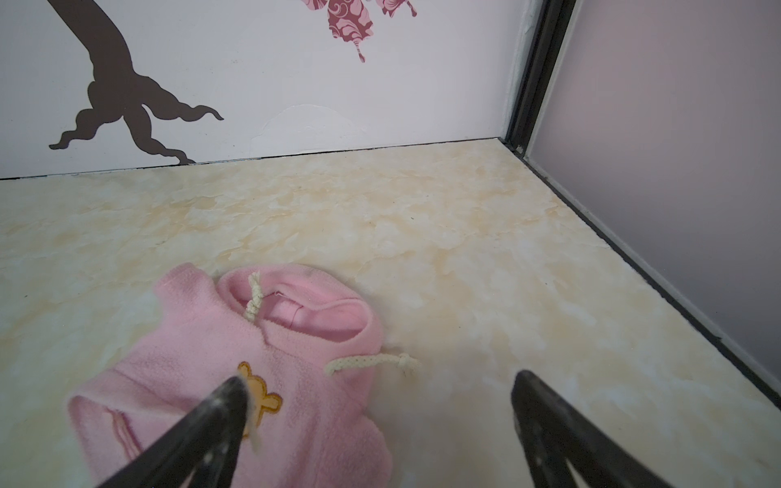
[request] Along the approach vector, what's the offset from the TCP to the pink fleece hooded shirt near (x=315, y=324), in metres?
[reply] Estimated 0.099 m.
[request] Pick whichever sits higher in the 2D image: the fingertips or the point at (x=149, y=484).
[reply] The fingertips are higher in the 2D image.
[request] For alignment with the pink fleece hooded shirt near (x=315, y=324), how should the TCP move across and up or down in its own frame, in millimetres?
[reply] It's 47 mm left and 69 mm down.
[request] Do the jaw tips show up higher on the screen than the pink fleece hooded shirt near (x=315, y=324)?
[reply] No.
